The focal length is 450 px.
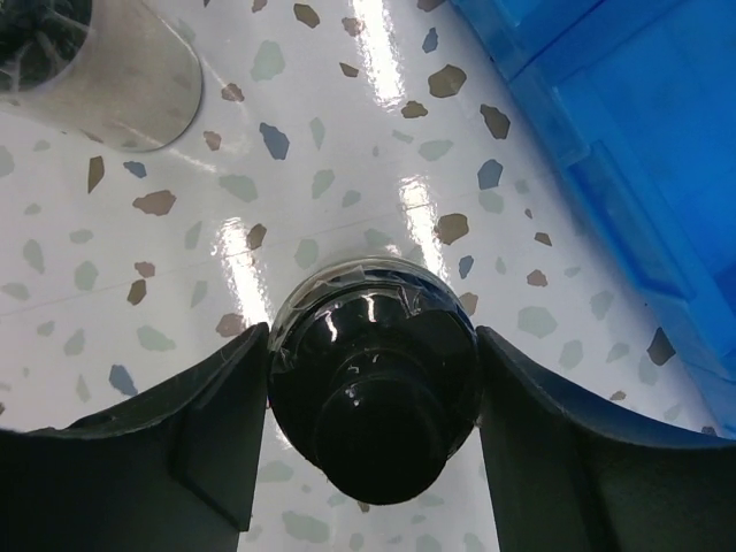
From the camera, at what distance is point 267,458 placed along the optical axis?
9.44 inches

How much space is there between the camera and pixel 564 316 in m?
0.234

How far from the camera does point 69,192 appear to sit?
0.726 ft

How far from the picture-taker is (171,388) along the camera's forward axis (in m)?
0.094

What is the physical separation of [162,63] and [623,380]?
26.4 centimetres

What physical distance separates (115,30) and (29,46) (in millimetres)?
30

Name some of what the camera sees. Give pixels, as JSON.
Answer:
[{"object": "black-capped glass jar", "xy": [374, 391]}]

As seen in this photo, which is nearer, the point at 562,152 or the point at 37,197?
the point at 562,152

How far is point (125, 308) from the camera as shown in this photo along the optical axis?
0.229 m

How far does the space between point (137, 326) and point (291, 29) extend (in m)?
0.166

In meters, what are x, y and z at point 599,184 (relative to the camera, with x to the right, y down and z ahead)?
(0.091, -0.040, 0.184)

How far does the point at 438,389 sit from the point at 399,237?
0.122 meters

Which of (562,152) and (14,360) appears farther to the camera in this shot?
(14,360)

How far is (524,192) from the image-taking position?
0.226m

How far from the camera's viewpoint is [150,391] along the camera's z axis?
91 millimetres

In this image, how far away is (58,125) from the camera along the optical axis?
0.167 metres

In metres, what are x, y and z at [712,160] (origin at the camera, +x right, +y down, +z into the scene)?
(0.168, -0.061, 0.223)
